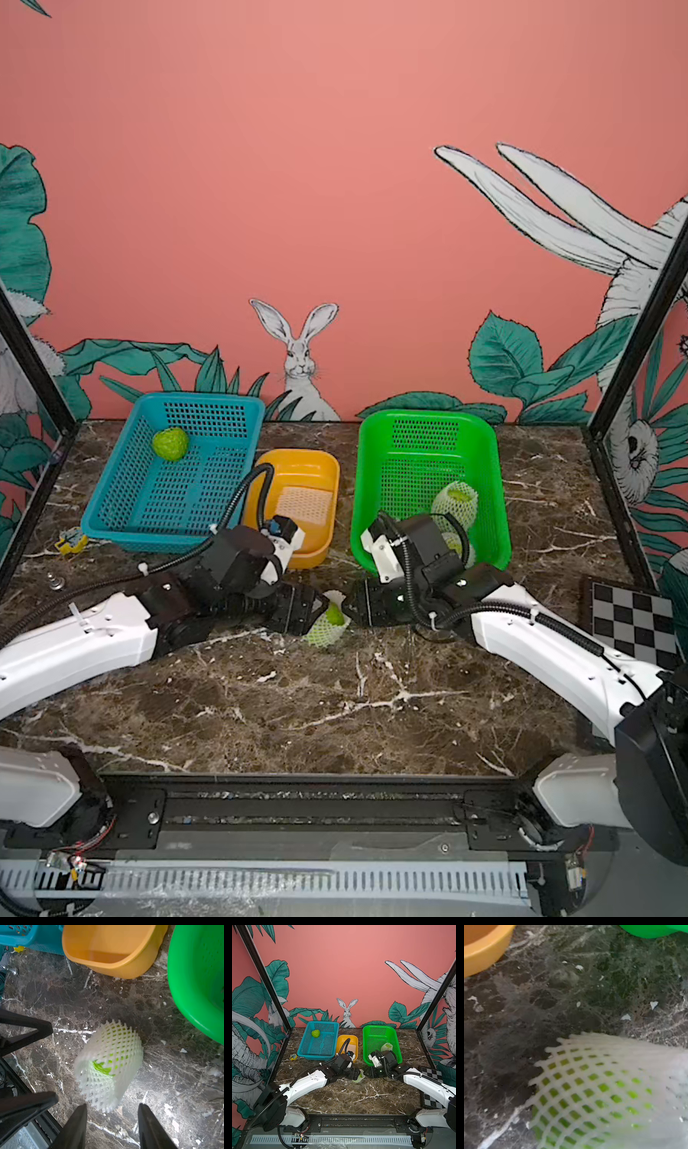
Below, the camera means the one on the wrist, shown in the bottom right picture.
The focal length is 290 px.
Between the point at 498,1037 and the point at 594,1123, the greater distance from the camera belongs to the point at 498,1037.
Between the point at 613,1082 and the point at 598,938, the greater distance from the camera belongs to the point at 598,938.
Between the point at 616,1113 and the point at 575,997, the greater distance from the camera belongs to the point at 575,997.
From where the picture was taken, the point at 669,993 is about 24 cm away.
Going straight from the point at 498,1037 to the point at 616,1113 covers 11 cm.
